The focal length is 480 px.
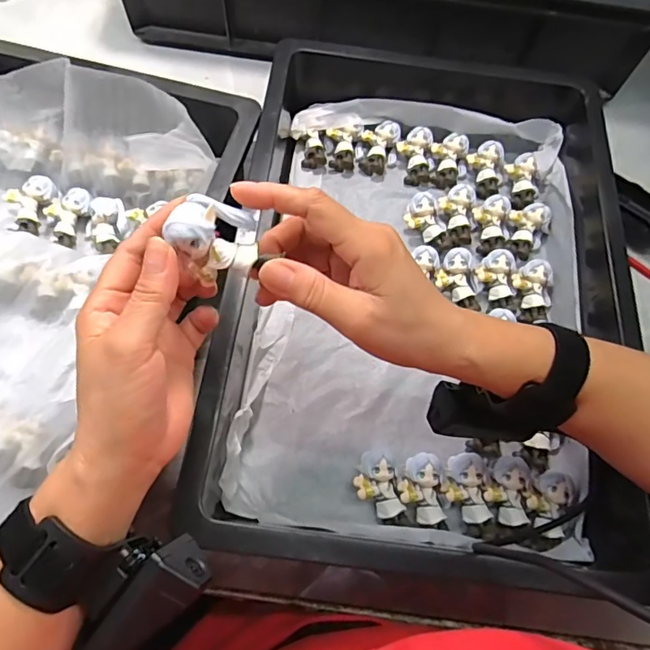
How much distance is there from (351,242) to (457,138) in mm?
320

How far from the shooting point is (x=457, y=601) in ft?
1.210

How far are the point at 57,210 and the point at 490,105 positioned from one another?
456mm

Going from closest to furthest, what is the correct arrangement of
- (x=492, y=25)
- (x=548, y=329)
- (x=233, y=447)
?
(x=548, y=329) < (x=233, y=447) < (x=492, y=25)

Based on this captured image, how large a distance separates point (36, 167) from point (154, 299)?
1.050 ft

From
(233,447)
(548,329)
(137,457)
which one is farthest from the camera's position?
(233,447)

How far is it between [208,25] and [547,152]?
38.8cm

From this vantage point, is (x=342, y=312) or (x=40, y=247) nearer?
(x=342, y=312)

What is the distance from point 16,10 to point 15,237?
335 millimetres

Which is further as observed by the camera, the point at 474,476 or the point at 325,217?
the point at 474,476

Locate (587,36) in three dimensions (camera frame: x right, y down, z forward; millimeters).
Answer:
(266, -293, 489)

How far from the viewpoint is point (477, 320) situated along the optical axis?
0.275 meters

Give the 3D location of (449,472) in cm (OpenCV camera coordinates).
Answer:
(9.8, 11.6, 38.2)

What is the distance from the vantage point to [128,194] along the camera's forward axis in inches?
17.97

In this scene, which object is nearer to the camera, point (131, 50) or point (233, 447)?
point (233, 447)

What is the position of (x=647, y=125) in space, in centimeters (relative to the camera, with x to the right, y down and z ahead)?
(37.5, -23.2, 56.2)

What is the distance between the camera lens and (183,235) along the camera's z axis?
0.781 ft

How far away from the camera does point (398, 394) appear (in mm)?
418

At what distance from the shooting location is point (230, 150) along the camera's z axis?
39.6cm

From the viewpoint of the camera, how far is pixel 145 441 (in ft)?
0.759

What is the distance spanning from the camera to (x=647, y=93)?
56.5 cm

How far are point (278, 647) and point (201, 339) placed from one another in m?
0.235

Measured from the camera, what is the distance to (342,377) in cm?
42.0
